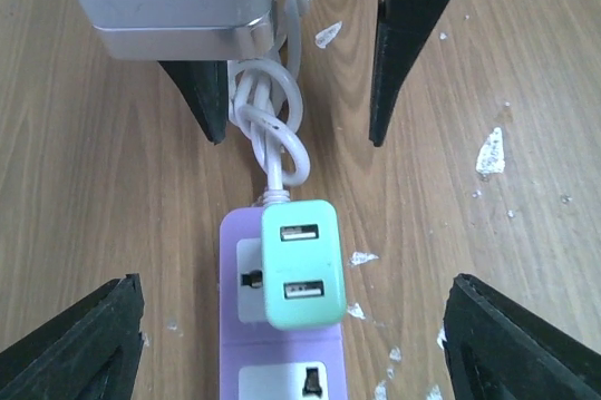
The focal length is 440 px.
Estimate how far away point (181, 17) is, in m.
0.092
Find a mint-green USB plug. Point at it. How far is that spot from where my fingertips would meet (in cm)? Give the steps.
Where the fingertips would meet: pixel (291, 305), depth ≈ 9.5 cm
Mint-green USB plug: pixel (303, 274), depth ≈ 13.7 cm
Ahead = object depth - fingertip depth = 13.7 - 9.5 = 4.2 cm
Right of the fingertips ≈ 0.4 cm
Down from the fingertips ≈ 0.5 cm
Distance = √(ahead² + right² + down²) = √(4.2² + 0.4² + 0.5²) = 4.2 cm
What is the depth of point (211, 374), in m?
0.200
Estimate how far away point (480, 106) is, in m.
0.238
